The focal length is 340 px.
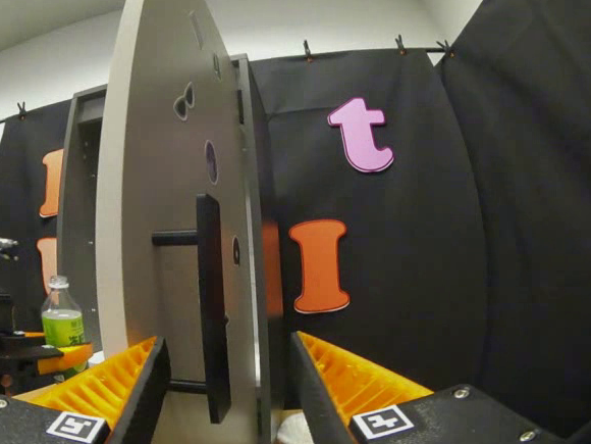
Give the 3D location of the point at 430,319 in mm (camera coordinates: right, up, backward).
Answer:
(354, -284, -752)

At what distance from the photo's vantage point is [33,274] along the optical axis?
32.91 inches

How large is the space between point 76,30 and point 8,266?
174.5 cm

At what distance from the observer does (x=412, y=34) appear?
4.559ft

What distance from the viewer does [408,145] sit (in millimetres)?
820

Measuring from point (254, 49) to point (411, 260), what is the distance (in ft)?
4.393

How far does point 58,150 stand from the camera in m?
0.943

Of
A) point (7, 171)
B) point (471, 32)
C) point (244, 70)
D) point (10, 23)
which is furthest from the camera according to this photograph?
point (10, 23)

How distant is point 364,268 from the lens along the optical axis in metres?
0.796

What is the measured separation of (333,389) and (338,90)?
91.9 centimetres

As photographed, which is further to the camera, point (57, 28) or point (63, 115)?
point (57, 28)

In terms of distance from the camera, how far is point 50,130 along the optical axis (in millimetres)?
956

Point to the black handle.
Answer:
(210, 302)

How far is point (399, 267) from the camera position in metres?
0.784

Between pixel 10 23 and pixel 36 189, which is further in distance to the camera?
pixel 10 23

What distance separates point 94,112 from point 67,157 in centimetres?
13.6

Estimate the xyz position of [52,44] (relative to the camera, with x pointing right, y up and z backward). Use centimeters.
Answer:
(-151.2, 129.3, -135.8)

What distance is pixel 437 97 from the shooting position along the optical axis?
82.2 cm
